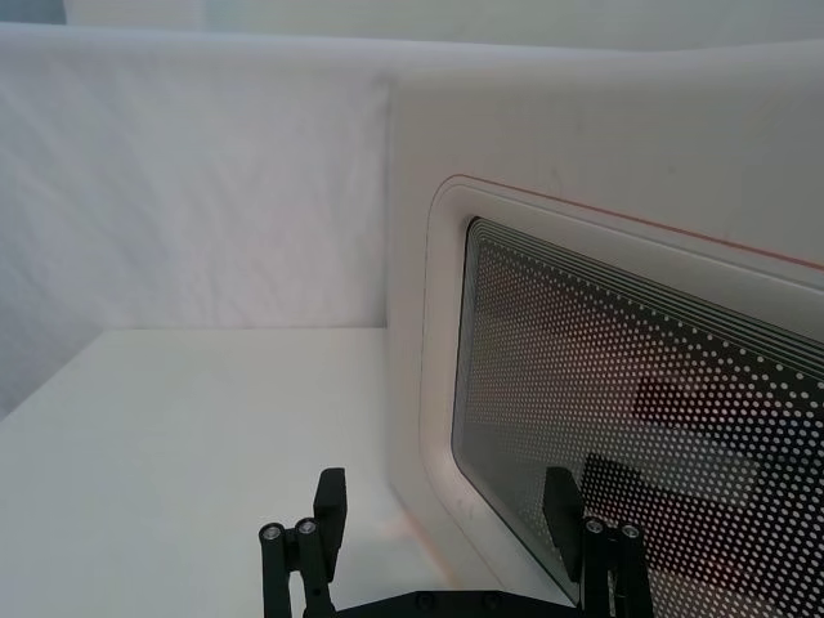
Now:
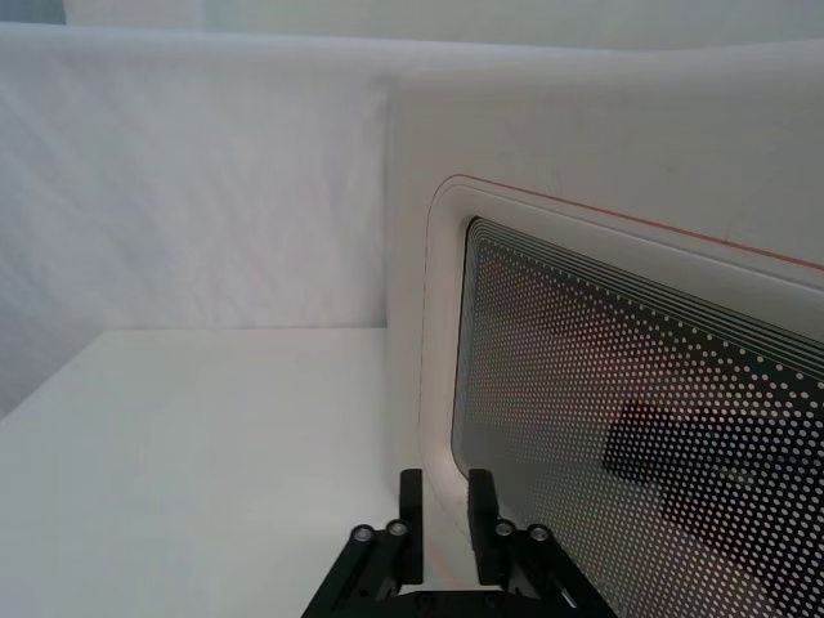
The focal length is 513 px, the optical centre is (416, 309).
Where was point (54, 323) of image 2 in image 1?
[55, 324]
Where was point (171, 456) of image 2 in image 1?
[171, 457]
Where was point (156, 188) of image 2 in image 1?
[156, 188]
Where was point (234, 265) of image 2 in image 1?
[235, 265]
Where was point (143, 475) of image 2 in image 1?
[143, 477]
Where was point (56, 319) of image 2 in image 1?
[56, 320]
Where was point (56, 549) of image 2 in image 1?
[55, 551]
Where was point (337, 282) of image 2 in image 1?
[338, 282]
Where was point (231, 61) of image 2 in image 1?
[230, 60]
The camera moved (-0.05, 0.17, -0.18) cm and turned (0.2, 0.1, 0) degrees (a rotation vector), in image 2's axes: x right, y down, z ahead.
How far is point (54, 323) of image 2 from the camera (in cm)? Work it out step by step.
Match in image 1: (55, 324)
Lens distortion: small
With the camera's turn undone = (55, 324) rotated by (-0.2, -0.1, 0) degrees = (54, 326)
Shift in y = 326 − 323 = 3 px, too small to triangulate
Depth ≈ 54.2 cm
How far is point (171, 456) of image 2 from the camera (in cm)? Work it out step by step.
Match in image 1: (171, 457)
Lens distortion: small
With the camera's turn undone = (171, 457) rotated by (-0.2, -0.1, 0) degrees = (170, 459)
Shift in y = 459 − 456 = 3 px, too small to triangulate
Depth ≈ 38.0 cm
